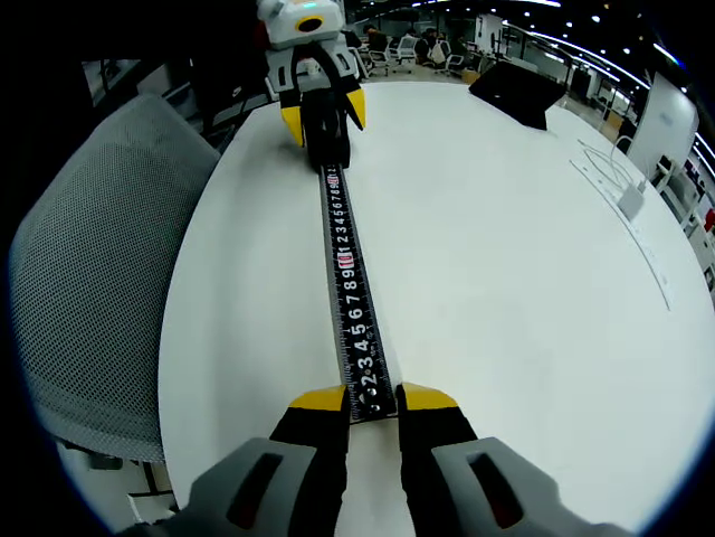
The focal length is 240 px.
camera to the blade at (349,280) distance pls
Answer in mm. 154 mm from the camera.
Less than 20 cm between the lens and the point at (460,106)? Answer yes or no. No
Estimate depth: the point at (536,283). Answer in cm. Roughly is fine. 15 cm or so.
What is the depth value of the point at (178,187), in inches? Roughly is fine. About 9 in.
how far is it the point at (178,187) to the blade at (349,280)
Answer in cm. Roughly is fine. Looks like 29 cm.
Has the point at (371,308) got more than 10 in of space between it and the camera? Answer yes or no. No
